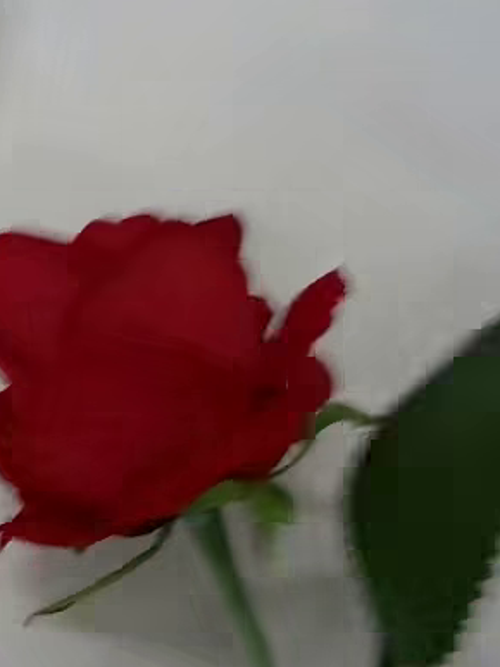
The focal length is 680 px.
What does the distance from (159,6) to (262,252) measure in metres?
0.096

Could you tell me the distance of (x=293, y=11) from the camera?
0.245 meters

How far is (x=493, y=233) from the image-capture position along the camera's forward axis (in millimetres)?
226

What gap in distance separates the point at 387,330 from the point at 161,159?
0.088 m

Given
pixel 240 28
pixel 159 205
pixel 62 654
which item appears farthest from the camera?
pixel 240 28

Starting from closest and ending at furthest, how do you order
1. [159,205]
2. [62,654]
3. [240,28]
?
[62,654], [159,205], [240,28]

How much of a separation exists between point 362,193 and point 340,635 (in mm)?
134

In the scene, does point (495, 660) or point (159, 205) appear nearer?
point (495, 660)

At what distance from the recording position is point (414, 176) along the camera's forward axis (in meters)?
0.229

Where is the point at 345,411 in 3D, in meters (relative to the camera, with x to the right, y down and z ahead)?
(0.027, 0.023, 0.194)

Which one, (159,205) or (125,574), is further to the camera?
(159,205)

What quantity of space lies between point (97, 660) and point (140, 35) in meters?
0.196

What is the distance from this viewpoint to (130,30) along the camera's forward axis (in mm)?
233

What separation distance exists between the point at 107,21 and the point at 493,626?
0.730 feet

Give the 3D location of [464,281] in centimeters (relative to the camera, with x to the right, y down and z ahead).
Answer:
(6.6, -1.5, 21.8)

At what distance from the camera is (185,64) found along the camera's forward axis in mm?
232

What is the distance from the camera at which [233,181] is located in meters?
0.219

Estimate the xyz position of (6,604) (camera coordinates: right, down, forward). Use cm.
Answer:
(-6.4, 7.1, 16.6)

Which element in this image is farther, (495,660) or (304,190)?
(304,190)

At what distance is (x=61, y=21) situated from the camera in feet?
0.757

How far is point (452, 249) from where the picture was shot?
0.222 metres

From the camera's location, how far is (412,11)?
0.252 meters

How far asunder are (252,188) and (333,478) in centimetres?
9.4
